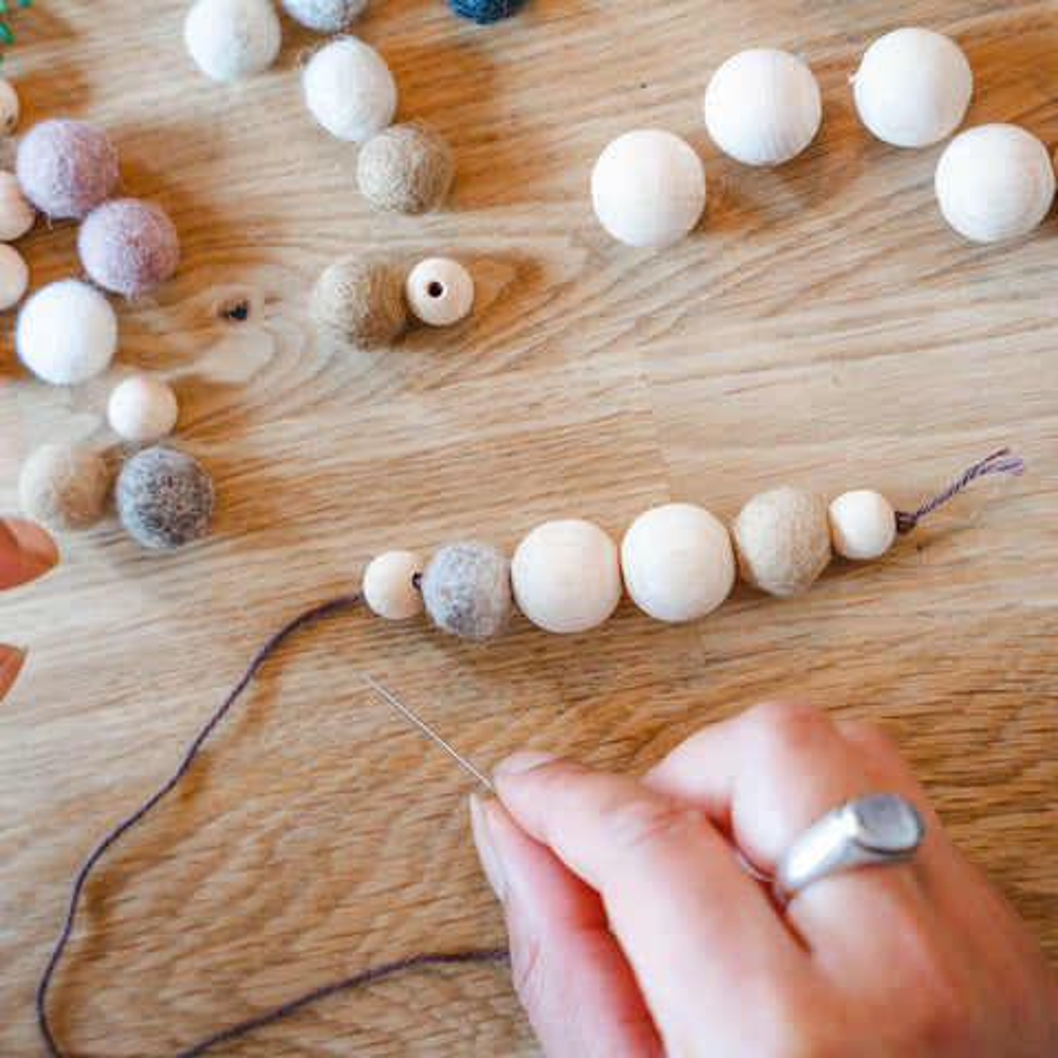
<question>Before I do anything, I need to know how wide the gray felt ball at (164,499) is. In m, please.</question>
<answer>~0.020 metres.</answer>
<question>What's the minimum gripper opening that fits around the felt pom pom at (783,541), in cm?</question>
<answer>~2.0 centimetres.</answer>
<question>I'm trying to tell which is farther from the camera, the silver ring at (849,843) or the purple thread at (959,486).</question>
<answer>The purple thread.</answer>
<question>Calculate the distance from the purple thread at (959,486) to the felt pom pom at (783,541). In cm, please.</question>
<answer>~3.9 centimetres.</answer>
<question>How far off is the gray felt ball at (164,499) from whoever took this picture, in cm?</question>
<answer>~31.1 centimetres.</answer>
